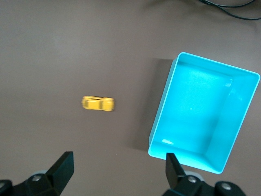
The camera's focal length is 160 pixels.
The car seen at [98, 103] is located 39.4 centimetres from the end effector's fingertips.
